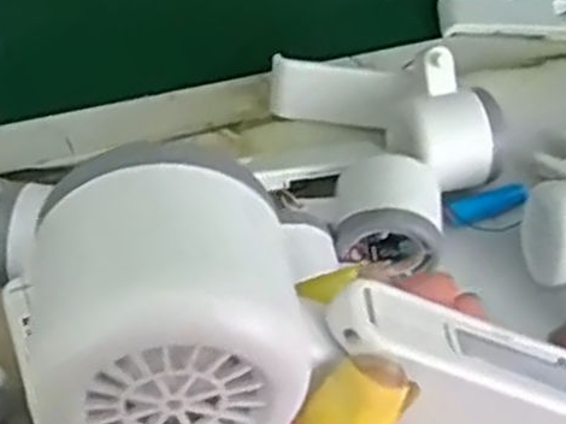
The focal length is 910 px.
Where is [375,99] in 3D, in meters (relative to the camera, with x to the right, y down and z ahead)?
(0.055, -0.068, 0.556)

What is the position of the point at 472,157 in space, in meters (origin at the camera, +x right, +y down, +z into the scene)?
(0.108, -0.031, 0.530)

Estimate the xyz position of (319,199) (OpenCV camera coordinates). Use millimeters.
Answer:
(20, -7, 503)

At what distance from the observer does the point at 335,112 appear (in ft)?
1.867

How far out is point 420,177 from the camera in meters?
0.508

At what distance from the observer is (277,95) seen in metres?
0.575

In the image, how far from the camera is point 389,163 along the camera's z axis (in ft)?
1.680

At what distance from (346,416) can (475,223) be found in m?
0.353

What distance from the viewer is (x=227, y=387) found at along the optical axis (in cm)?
18.8

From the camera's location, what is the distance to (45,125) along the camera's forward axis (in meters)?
0.564

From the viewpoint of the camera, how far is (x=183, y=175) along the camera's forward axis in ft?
0.644

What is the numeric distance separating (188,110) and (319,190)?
0.385 feet

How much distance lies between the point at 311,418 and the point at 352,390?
12 millimetres

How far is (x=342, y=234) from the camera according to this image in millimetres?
493

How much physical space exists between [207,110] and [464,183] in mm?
171

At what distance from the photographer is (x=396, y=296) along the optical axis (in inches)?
8.77

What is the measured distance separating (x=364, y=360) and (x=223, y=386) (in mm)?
36
